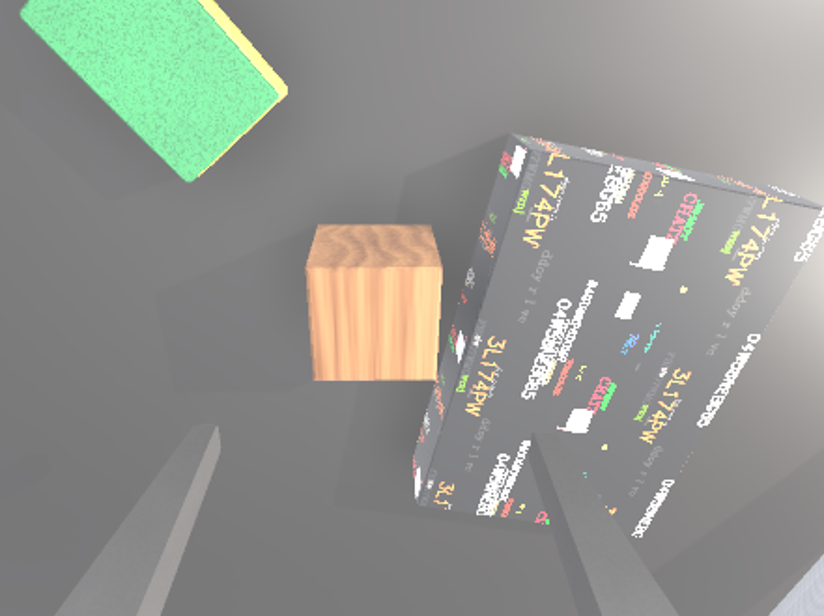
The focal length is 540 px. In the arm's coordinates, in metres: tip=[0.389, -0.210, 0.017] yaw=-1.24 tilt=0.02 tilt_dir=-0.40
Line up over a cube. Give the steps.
Cube: pixel (374, 303)
Going straight down, the gripper lands at: (374, 307)
Offset right in the image: about 0.001 m
Offset up in the image: about 0.002 m
Image right, in the arm's axes = (cos(yaw), sin(yaw)) = (cos(-1.24), sin(-1.24)) = (0.325, -0.946)
Image up, in the arm's axes = (-sin(yaw), cos(yaw)) = (0.946, 0.325)
Move = offset right * image right + offset up * image up = 0.001 * (0.325, -0.946) + 0.002 * (0.946, 0.325) = (0.002, 0.000) m
Goal = tip + move = (0.389, -0.210) + (0.002, 0.000) = (0.391, -0.210) m
Distance to move = sqrt(0.002^2 + 0.000^2) = 0.002 m
Lined up already (within 0.02 m)? 0.002 < 0.02, so yes
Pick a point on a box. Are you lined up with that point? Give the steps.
Box: pixel (602, 325)
Going straight down, the gripper lands at: (374, 307)
Offset right in the image: about 0.114 m
Offset up in the image: about -0.018 m
Image right, in the arm's axes = (cos(yaw), sin(yaw)) = (cos(-1.24), sin(-1.24)) = (0.325, -0.946)
Image up, in the arm's axes = (-sin(yaw), cos(yaw)) = (0.946, 0.325)
Move = offset right * image right + offset up * image up = 0.114 * (0.325, -0.946) + (-0.018) * (0.946, 0.325) = (0.020, -0.114) m
Goal = tip + move = (0.389, -0.210) + (0.020, -0.114) = (0.409, -0.324) m
Distance to move = sqrt(0.020^2 + (-0.114)^2) = 0.116 m
Lined up (within 0.02 m)? 0.116 >= 0.02, so no
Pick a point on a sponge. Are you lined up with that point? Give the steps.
Sponge: pixel (156, 55)
Going straight down, the gripper lands at: (374, 307)
Offset right in the image: about -0.091 m
Offset up in the image: about 0.101 m
Image right, in the arm's axes = (cos(yaw), sin(yaw)) = (cos(-1.24), sin(-1.24)) = (0.325, -0.946)
Image up, in the arm's axes = (-sin(yaw), cos(yaw)) = (0.946, 0.325)
Move = offset right * image right + offset up * image up = -0.091 * (0.325, -0.946) + 0.101 * (0.946, 0.325) = (0.066, 0.119) m
Goal = tip + move = (0.389, -0.210) + (0.066, 0.119) = (0.455, -0.091) m
Distance to move = sqrt(0.066^2 + 0.119^2) = 0.136 m
Lined up (within 0.02 m)? 0.136 >= 0.02, so no
